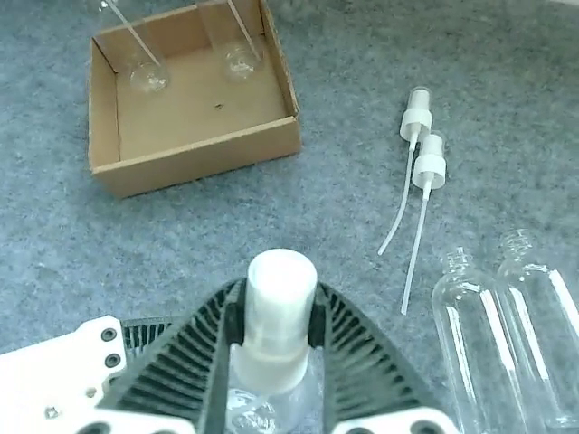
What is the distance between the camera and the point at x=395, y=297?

~25.9 cm

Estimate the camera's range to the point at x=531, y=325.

~24.5 cm

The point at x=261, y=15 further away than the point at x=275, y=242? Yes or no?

yes

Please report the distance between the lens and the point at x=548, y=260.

~25.8 cm

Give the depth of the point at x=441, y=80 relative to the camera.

~31.7 cm

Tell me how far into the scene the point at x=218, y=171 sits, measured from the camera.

~30.2 cm

